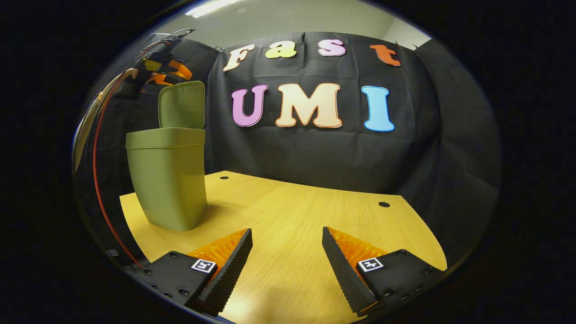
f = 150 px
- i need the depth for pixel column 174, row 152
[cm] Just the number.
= 22.8
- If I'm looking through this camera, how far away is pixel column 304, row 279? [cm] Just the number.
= 18.6
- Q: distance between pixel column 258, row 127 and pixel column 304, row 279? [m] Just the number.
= 0.829
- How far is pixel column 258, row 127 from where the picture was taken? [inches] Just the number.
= 31.6
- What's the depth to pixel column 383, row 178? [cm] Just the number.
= 59.9
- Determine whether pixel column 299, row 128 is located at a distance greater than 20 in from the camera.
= yes
